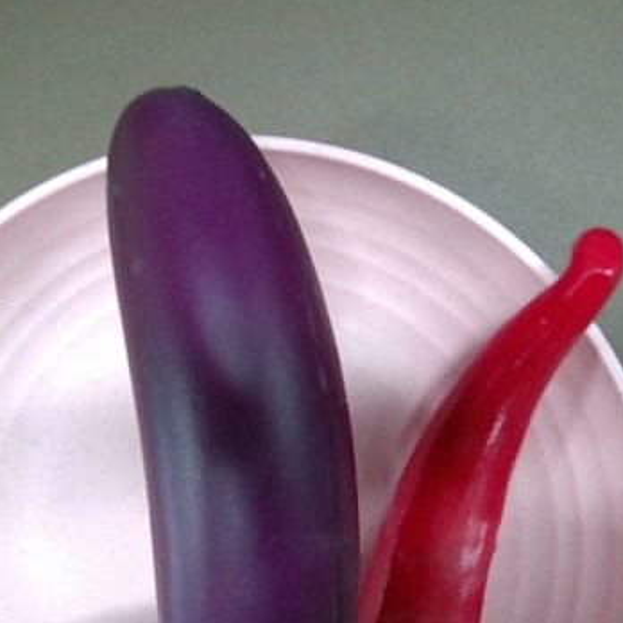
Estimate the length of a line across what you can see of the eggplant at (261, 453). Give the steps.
True span: about 3.5 cm
Opposite edges: (144, 465), (351, 444)
Span in the image = sqrt((351 - 144)^2 + (465 - 444)^2) = 208 px
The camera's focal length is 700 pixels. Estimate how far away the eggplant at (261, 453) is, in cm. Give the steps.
Distance from the camera = focal length * true span / span in the image = 700 * 3.5 / 208 = 11.8 cm
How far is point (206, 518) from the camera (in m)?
0.113
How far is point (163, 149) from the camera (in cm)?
11.4
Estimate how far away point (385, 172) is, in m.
0.152
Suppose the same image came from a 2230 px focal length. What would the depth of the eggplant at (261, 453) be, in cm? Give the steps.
Distance from the camera = focal length * true span / span in the image = 2230 * 3.5 / 208 = 37.5 cm
